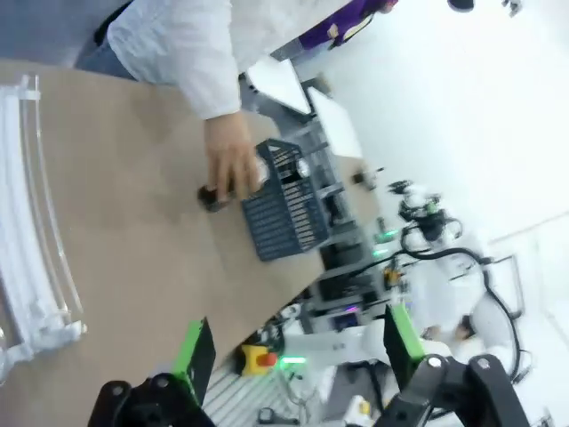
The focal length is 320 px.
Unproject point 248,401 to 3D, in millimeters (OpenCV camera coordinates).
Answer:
(-100, 499, 783)

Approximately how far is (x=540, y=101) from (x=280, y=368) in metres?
4.003

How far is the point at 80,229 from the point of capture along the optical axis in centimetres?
41.1

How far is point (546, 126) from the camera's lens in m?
2.825

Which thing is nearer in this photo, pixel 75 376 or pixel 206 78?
pixel 75 376

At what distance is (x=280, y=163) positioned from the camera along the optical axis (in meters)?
0.846

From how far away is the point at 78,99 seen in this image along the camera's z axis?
0.452m

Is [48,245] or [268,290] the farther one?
[268,290]

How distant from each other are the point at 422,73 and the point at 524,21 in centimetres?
158.5

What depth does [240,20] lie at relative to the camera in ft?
1.957

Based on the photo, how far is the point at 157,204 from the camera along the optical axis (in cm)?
56.8

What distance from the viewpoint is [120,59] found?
0.640 meters

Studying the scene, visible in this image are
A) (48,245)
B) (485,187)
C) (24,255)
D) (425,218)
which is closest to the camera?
(24,255)

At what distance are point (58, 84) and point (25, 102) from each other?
7.9 centimetres

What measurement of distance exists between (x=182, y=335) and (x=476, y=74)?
13.203 ft

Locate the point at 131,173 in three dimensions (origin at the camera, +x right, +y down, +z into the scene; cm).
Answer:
(-27.4, -8.1, 52.7)

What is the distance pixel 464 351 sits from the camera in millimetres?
2853

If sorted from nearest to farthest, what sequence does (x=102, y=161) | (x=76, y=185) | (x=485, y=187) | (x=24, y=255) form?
(x=24, y=255) → (x=76, y=185) → (x=102, y=161) → (x=485, y=187)

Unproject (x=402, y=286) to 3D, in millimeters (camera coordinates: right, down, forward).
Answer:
(1038, 596, 2701)

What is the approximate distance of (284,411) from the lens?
35.04 inches

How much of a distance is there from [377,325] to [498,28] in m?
3.935

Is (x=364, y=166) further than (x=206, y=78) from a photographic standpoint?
Yes

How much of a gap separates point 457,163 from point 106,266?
12.843ft
